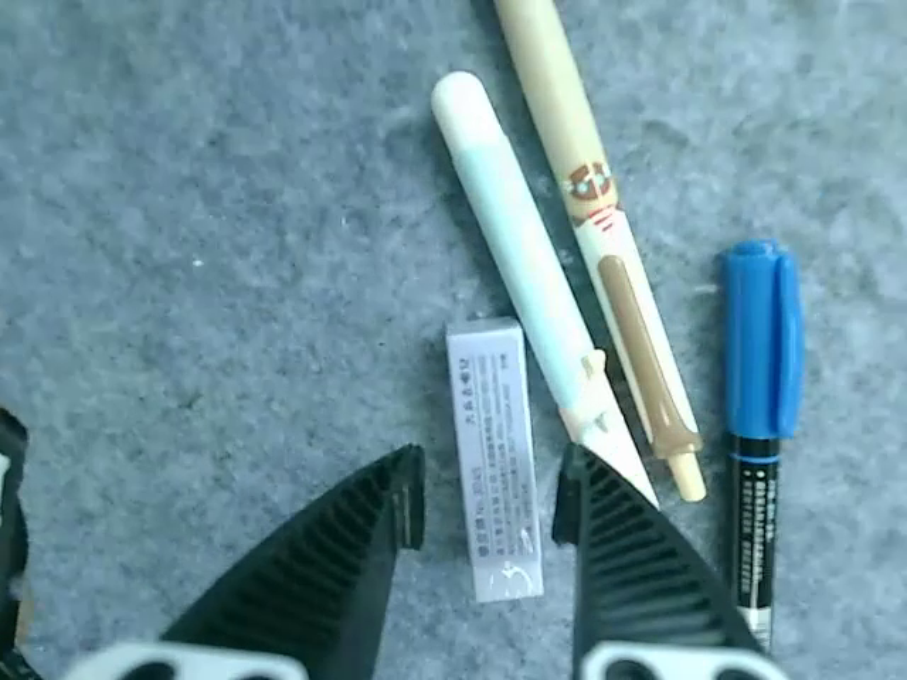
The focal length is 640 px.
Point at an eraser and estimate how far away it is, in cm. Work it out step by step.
Location: (489, 411)
Edges: (483, 319), (512, 598)
Apparent span = √((512 − 483)² + (598 − 319)²) = 281 px
True span ≈ 6.0 cm
Depth = focal length × true span ÷ apparent span = 640 × 6.0 ÷ 281 = 13.7 cm
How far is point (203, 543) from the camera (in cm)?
15.6
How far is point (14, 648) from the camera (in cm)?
16.3
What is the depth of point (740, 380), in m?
0.137
